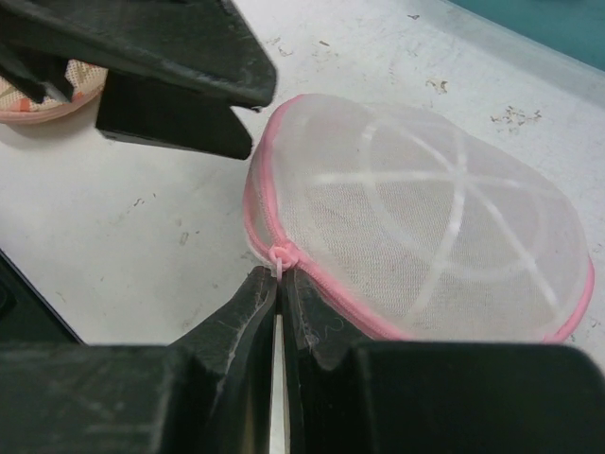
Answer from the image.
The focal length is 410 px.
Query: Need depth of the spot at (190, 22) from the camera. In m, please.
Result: 0.116
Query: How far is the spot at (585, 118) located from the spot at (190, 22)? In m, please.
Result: 0.334
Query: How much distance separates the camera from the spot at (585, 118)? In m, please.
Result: 0.329
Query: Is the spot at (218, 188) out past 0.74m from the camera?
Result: No.
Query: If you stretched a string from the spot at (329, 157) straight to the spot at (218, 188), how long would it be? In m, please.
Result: 0.206
